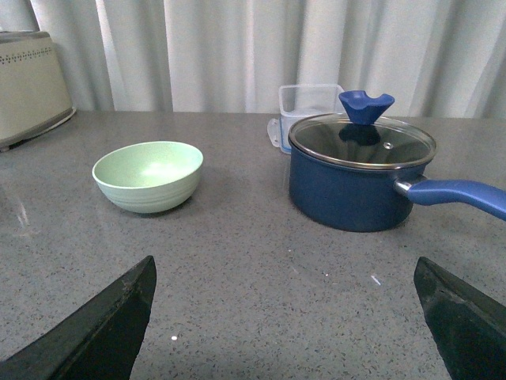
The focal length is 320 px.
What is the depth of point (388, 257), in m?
0.329
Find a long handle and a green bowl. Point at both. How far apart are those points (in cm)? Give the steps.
Long handle: pixel (424, 191), depth ~ 29.7 cm
Green bowl: pixel (146, 177), depth ~ 44.8 cm
Offset in the image plane ~ 31.5 cm
Depth offset = 44.8 - 29.7 = 15.1 cm
Total distance = sqrt(offset in the image plane**2 + depth offset**2) = sqrt(31.5**2 + 15.1**2) = 34.9 cm
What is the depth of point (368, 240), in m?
0.353
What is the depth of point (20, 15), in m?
0.689
